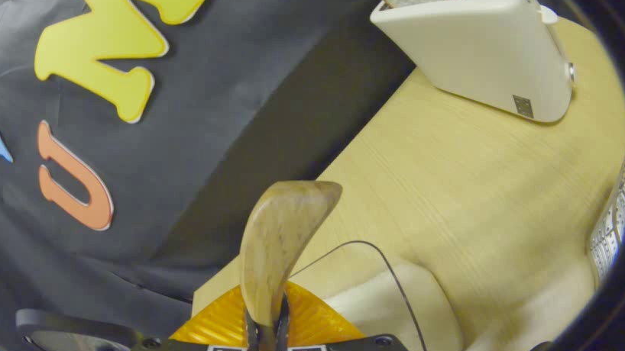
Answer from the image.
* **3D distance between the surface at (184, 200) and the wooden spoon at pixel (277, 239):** 48.5 cm
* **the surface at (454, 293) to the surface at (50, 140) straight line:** 78.0 cm
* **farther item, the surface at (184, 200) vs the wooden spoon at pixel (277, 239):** The surface at (184, 200)
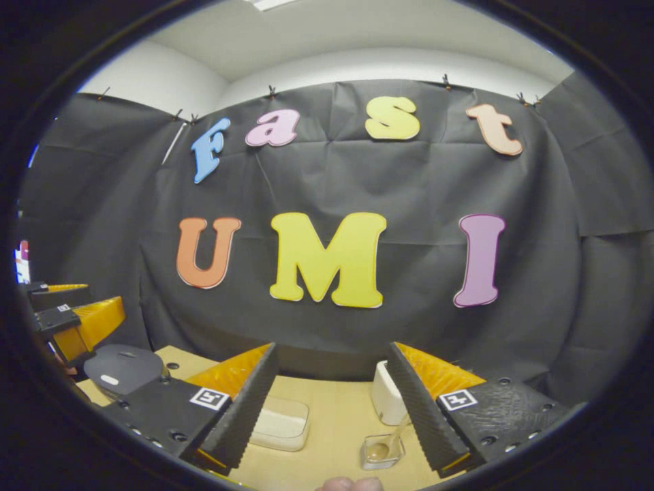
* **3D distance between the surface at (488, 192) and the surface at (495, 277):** 29.9 cm
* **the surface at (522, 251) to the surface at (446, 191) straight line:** 33.6 cm
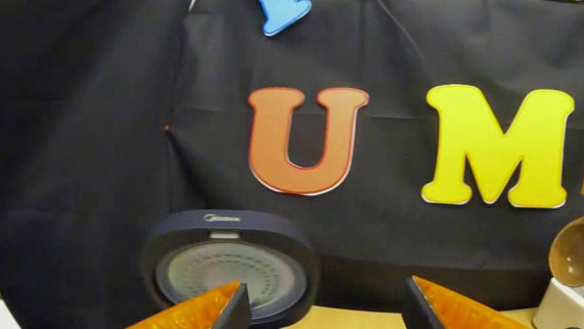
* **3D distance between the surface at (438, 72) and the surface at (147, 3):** 86.5 cm
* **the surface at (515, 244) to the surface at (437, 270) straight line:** 18.2 cm
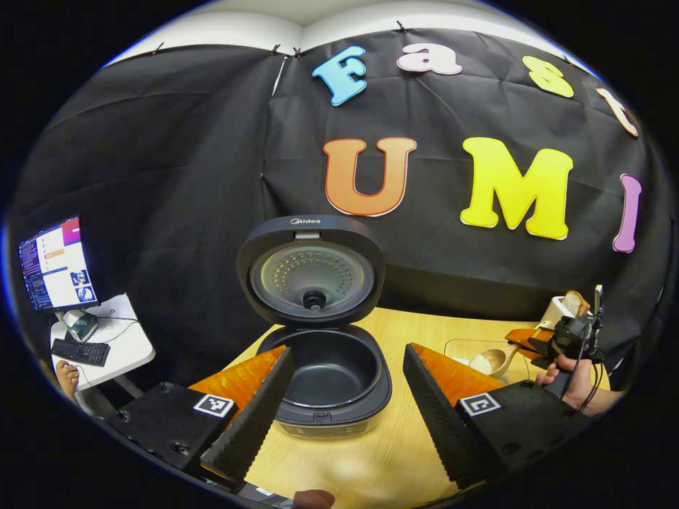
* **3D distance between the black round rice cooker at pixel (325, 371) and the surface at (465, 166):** 64.6 cm
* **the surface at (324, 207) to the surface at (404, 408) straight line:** 69.0 cm
